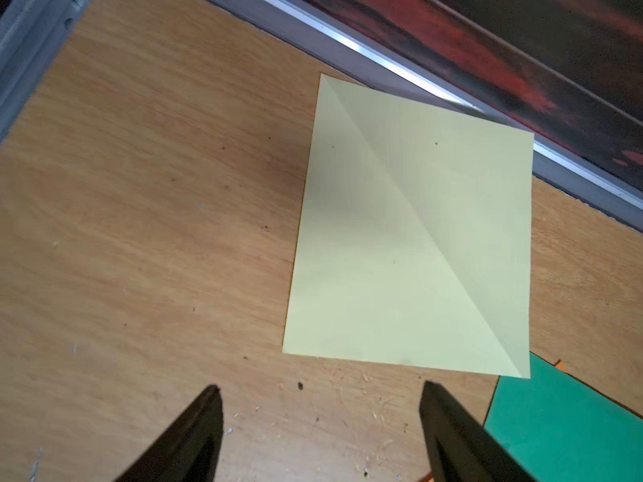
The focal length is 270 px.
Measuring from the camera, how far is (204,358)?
0.571 ft

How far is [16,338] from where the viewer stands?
0.158 m

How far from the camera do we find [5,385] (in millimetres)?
154

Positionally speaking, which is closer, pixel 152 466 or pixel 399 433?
pixel 152 466

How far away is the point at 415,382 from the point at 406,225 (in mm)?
109

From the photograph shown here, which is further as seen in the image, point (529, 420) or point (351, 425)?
point (529, 420)

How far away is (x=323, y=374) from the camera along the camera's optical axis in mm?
186

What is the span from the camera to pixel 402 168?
22.0 centimetres

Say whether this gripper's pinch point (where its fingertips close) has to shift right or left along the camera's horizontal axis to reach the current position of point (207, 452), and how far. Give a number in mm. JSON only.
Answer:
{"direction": "left", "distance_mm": 31}

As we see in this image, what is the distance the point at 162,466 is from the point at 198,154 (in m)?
0.179

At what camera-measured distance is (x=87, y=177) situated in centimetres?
17.7

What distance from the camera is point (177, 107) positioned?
19.4 centimetres

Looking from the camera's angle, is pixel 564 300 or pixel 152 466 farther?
pixel 564 300

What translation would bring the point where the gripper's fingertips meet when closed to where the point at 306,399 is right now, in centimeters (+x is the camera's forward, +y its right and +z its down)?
(8.7, -0.9, 4.9)

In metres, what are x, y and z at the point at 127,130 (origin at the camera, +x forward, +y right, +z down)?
(0.186, -0.134, -0.071)

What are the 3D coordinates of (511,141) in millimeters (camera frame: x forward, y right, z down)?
(244, 169, -83)

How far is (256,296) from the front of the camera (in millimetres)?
185

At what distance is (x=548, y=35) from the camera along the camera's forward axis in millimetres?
174

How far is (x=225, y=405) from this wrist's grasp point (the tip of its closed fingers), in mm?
110

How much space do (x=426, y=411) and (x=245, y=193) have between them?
162 millimetres

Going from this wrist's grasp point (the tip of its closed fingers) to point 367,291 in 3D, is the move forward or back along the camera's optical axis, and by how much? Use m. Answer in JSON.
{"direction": "forward", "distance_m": 0.105}

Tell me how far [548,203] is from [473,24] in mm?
156

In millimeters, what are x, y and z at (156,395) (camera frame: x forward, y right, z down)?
(166, -103, 90)

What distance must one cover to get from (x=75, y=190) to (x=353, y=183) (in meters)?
0.189

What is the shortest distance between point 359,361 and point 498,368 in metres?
0.113

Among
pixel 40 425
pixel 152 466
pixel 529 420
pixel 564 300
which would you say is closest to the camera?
pixel 152 466

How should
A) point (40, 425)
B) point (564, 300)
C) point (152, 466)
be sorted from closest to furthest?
point (152, 466) → point (40, 425) → point (564, 300)
